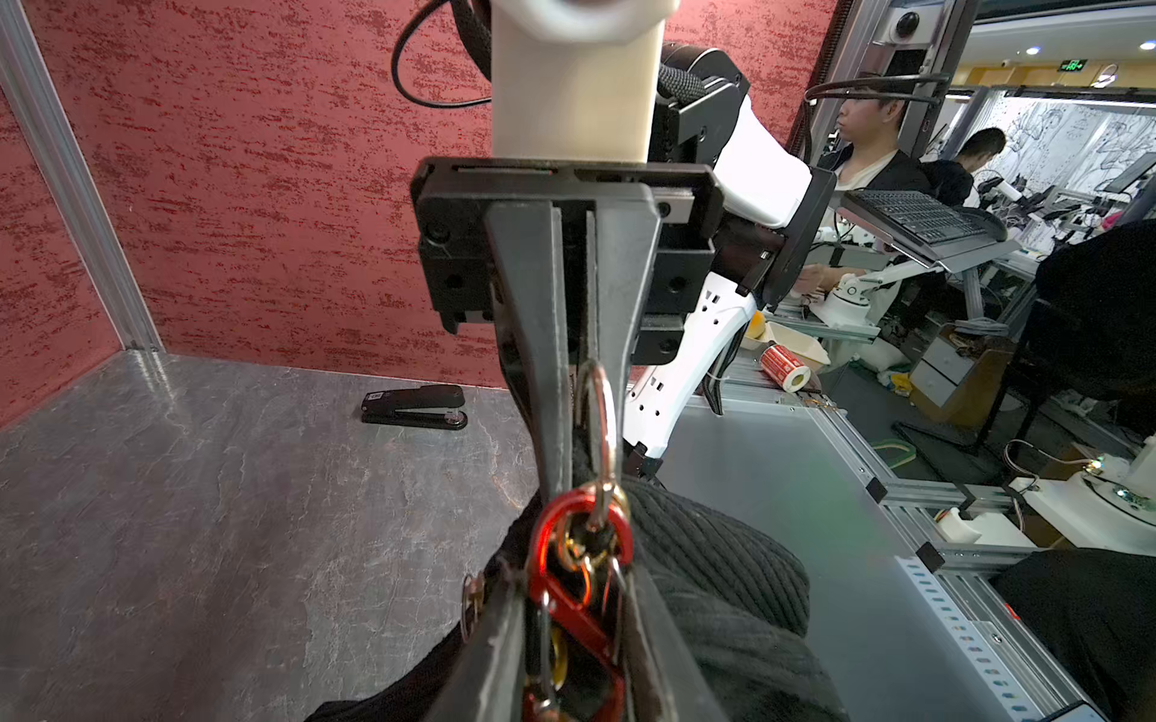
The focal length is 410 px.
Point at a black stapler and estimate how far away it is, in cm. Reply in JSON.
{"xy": [415, 405], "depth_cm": 61.9}
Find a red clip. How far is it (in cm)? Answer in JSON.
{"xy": [573, 607], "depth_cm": 8.2}
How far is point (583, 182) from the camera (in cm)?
12.4
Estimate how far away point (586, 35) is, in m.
0.083
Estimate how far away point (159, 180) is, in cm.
58.3
